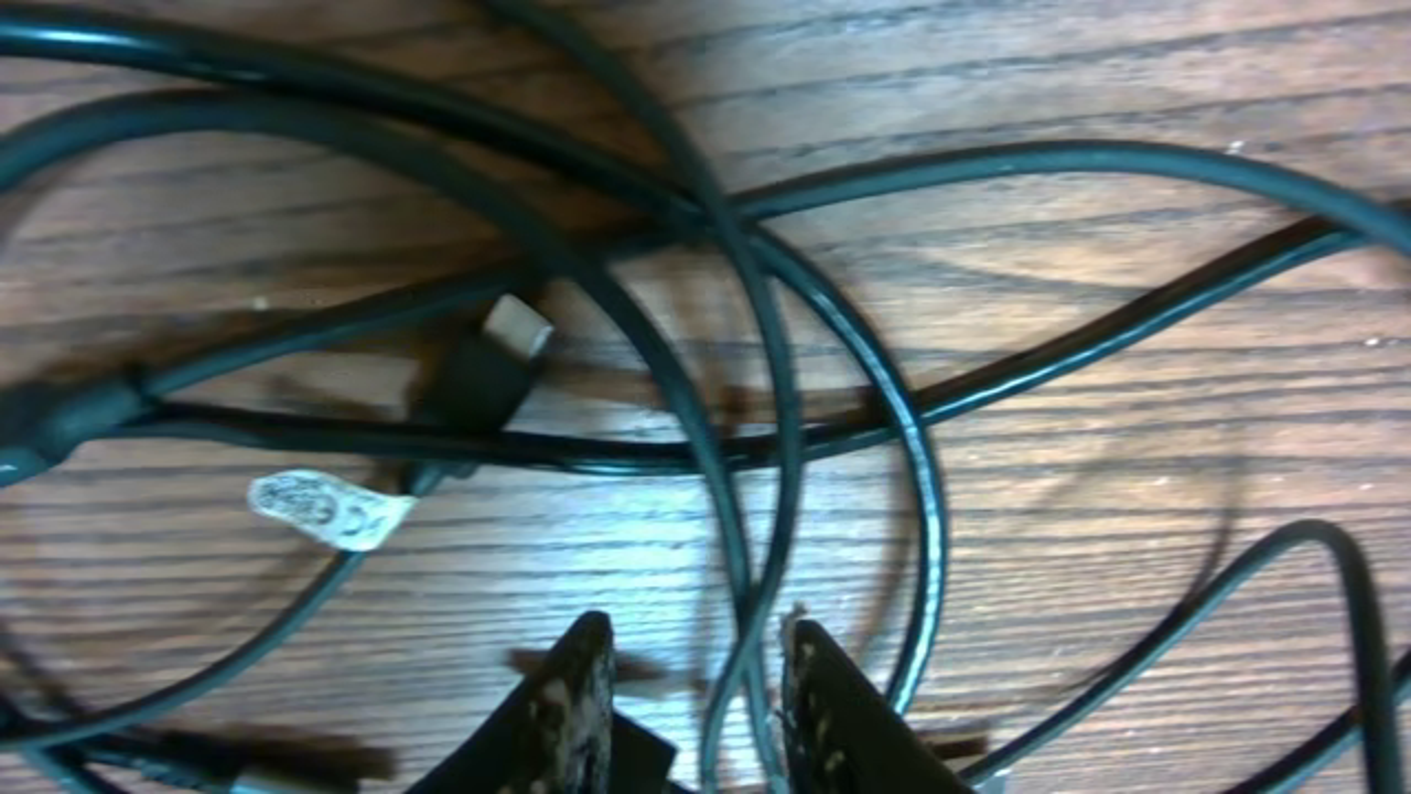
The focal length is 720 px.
depth of the black plug (millimeters) = 99
the small white tag major axis length (millimeters) = 20
